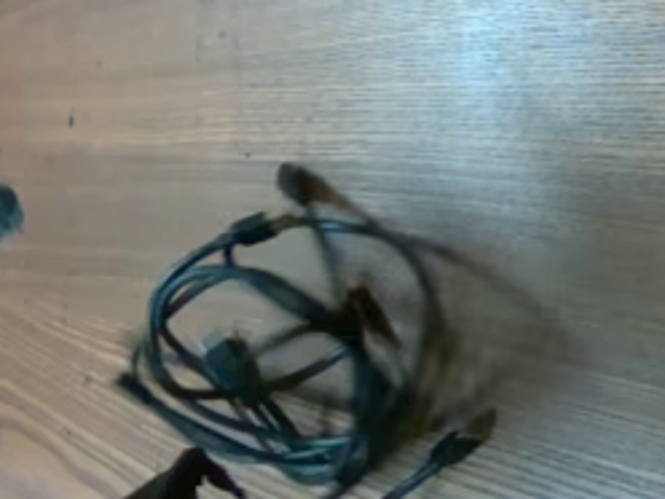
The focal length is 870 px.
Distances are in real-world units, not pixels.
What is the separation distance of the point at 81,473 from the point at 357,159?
0.371 meters

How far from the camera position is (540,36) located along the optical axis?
0.360 m

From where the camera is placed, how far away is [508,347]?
382 mm

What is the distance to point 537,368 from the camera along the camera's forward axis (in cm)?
37.0

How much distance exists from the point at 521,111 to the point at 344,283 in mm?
140

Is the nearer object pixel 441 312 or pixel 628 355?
pixel 628 355

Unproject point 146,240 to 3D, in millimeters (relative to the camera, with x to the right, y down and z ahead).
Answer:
(-119, -7, 603)

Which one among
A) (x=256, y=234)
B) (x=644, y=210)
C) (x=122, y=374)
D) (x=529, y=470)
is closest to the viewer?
(x=644, y=210)

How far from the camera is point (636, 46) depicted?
0.325 metres

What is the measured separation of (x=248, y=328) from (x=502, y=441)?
18.8 centimetres

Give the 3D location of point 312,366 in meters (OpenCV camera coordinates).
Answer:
(-0.009, 0.063, 0.483)

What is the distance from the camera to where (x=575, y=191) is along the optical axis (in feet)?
1.150

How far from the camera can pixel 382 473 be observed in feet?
1.464

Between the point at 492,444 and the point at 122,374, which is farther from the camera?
the point at 122,374

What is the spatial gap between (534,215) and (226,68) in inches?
9.37

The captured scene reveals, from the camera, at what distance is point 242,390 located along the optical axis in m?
0.524

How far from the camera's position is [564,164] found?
1.162 ft

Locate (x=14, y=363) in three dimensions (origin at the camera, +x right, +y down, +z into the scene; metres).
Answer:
(-0.250, 0.090, 0.762)

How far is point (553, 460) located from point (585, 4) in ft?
0.633

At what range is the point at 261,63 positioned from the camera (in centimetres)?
50.4

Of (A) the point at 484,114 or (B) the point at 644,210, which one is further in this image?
(A) the point at 484,114

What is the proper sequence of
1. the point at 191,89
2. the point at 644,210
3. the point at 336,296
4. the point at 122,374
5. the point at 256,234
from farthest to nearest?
the point at 122,374, the point at 191,89, the point at 256,234, the point at 336,296, the point at 644,210

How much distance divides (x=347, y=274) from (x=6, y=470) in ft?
1.494
